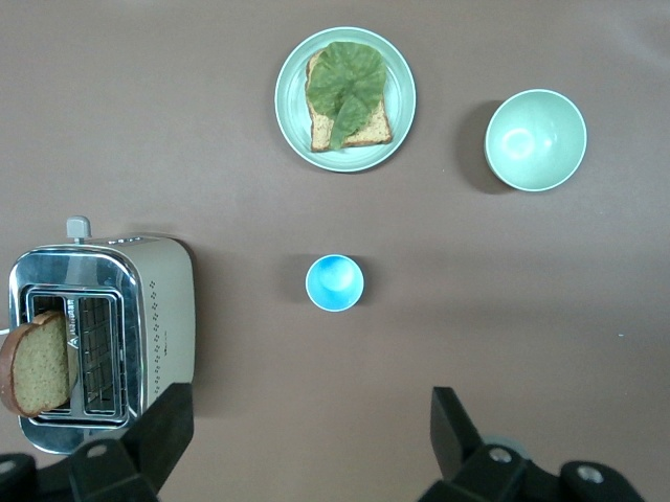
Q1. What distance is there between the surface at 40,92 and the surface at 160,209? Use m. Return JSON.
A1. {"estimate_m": 0.248}

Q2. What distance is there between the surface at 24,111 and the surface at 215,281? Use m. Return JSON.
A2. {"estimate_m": 0.384}

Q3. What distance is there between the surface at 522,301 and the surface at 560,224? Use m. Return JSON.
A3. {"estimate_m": 0.130}

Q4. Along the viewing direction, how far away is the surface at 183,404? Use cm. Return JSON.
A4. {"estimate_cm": 14.4}

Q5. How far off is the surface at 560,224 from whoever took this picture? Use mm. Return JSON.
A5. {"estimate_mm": 609}

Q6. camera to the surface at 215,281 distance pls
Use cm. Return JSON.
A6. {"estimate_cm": 63.3}

